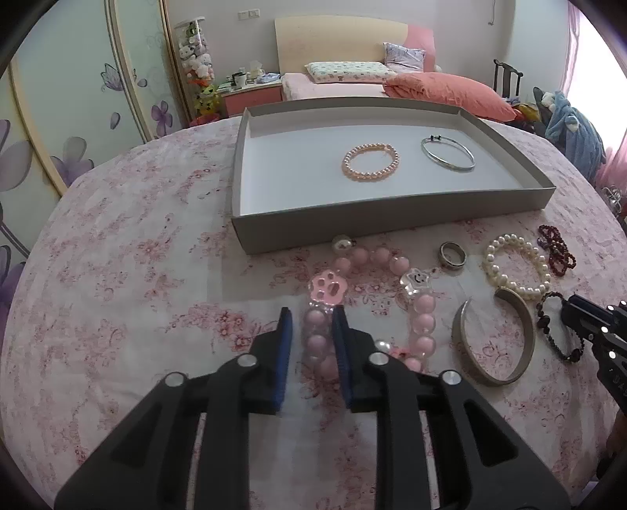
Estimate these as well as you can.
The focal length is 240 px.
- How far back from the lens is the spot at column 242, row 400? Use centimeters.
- 6.0 centimeters from the camera.
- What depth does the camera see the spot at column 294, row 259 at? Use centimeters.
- Looks like 15.3 centimeters.
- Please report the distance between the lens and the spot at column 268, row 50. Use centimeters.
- The spot at column 268, row 50 sits about 144.0 centimeters away.
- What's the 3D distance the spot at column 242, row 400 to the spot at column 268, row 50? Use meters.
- roughly 2.258 meters
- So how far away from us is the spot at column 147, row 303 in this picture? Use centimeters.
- 13.5 centimeters from the camera.
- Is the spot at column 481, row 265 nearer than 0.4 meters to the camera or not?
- Yes.
